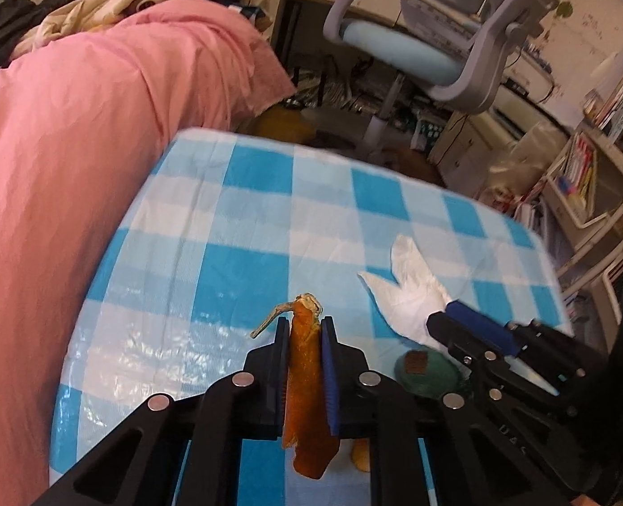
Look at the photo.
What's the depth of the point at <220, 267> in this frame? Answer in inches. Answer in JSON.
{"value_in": 6.5}
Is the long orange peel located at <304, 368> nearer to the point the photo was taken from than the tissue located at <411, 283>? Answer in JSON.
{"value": true}
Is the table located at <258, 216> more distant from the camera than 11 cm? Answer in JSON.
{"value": true}
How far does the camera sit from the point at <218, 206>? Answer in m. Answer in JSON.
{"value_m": 0.190}
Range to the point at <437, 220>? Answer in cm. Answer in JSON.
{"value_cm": 25.8}
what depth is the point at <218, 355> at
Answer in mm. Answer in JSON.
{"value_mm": 134}
